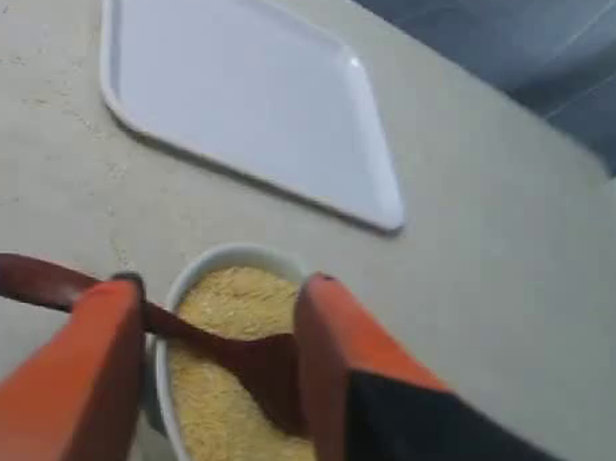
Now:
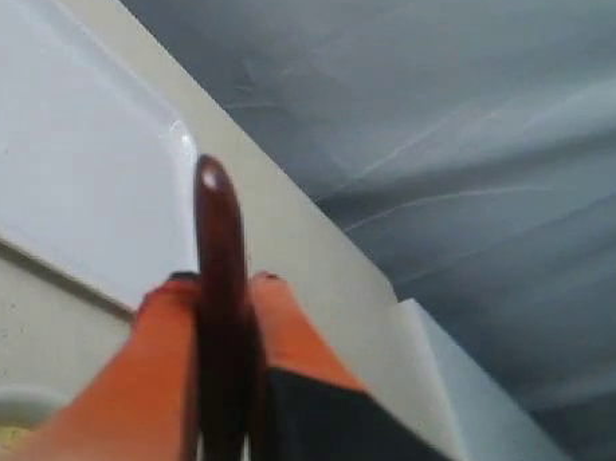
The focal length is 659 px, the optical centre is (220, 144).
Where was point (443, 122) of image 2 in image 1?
out of view
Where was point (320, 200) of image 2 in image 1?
[514, 89]
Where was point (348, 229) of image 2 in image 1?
[551, 114]
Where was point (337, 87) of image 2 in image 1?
out of view
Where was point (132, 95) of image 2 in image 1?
[302, 36]
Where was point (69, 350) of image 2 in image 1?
[284, 232]
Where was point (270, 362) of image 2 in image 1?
on the gripper
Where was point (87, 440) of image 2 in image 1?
on the gripper
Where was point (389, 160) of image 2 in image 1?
[584, 34]
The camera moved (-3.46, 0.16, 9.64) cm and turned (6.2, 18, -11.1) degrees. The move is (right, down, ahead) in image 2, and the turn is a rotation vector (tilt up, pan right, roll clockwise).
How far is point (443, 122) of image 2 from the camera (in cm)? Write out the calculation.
Same point in image 1: out of view, so can't triangulate
Depth by eye: about 82.6 cm
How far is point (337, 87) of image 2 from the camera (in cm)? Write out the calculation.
Same point in image 1: out of view, so can't triangulate
Depth by eye: about 77.6 cm
